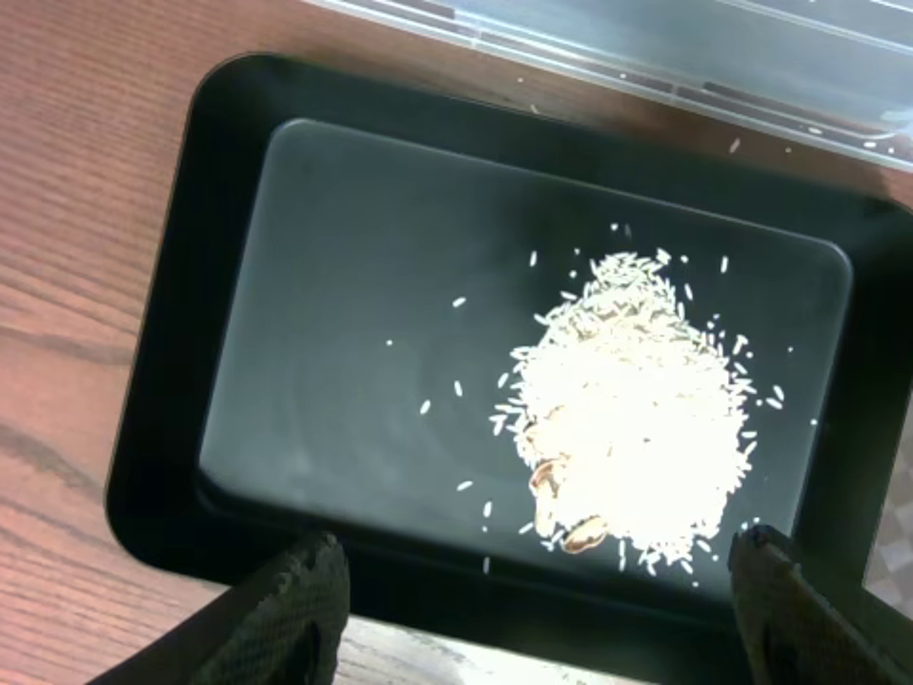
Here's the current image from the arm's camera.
- Robot, how far forward along the approach axis is the rice @ (628, 400) from your fingertips? No need to be exact. Don't use digits.
- One hundred forty-six millimetres
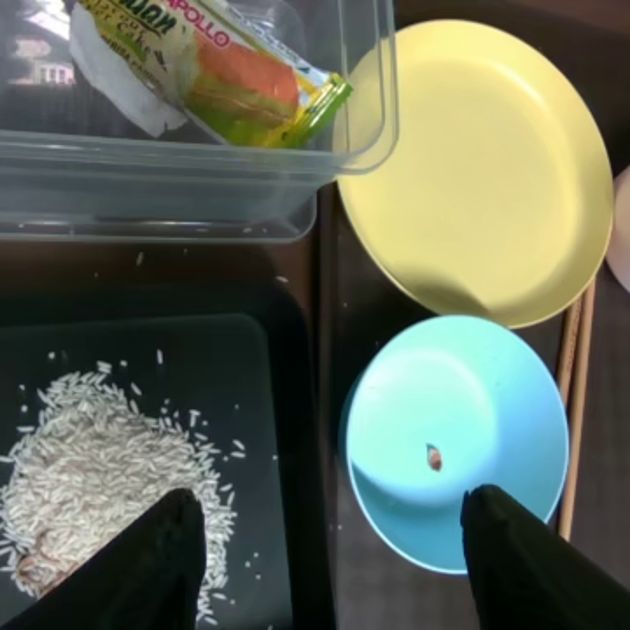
- Robot, how far forward along the approach axis is the rice @ (104, 457) from your fingertips? No need to be exact. Don't use digits.
- One hundred twenty-six millimetres
